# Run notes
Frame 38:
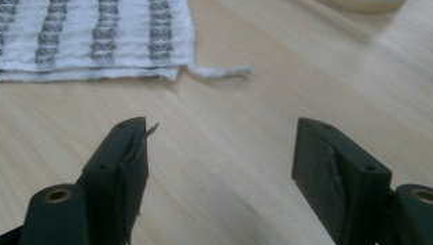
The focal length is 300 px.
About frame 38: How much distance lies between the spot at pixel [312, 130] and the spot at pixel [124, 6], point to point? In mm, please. 163
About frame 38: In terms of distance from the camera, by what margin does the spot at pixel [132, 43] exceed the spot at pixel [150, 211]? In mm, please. 46
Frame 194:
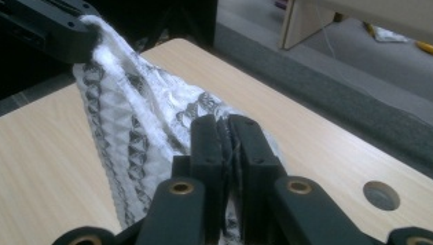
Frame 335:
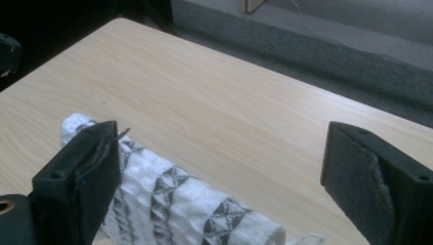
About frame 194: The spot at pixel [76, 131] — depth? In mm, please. 499
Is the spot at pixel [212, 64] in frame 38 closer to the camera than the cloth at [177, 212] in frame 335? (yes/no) No
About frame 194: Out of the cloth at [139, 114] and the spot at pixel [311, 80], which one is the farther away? spot at pixel [311, 80]
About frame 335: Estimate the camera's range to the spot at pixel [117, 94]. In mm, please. 478
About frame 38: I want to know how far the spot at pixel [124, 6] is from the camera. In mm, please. 199
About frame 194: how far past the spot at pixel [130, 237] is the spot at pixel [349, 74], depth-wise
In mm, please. 1667
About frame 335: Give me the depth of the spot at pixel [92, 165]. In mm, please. 73
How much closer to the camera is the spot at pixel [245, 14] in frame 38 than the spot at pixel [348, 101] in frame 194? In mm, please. 1367
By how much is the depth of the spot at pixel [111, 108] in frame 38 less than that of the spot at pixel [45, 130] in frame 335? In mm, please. 271
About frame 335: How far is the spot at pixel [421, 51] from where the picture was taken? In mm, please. 1478
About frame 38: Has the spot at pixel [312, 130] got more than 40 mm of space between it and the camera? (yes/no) Yes
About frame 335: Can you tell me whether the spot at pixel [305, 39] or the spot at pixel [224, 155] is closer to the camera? spot at pixel [224, 155]
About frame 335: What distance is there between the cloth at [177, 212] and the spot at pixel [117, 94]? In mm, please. 376
